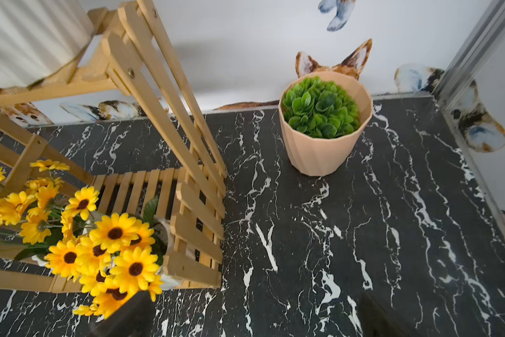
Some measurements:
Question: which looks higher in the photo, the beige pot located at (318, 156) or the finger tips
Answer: The beige pot located at (318, 156)

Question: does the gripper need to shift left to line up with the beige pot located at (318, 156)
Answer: No

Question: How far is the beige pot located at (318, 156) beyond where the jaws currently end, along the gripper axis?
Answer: 24.8 centimeters

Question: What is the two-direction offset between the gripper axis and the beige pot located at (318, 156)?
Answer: Right: 9.5 centimeters and down: 3.0 centimeters

